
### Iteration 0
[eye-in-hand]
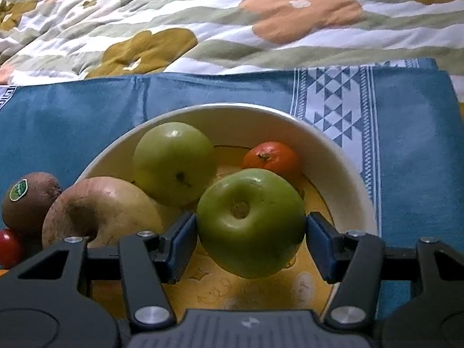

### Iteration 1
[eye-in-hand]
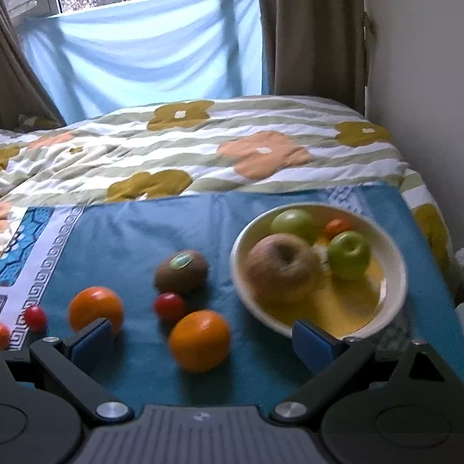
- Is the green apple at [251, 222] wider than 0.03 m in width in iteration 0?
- Yes
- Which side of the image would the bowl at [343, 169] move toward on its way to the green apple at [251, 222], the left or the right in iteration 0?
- Left
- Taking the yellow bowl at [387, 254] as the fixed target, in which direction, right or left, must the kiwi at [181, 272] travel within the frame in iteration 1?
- Right
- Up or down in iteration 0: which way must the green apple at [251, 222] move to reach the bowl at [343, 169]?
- Up
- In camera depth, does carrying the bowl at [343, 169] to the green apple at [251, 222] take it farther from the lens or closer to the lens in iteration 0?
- Closer
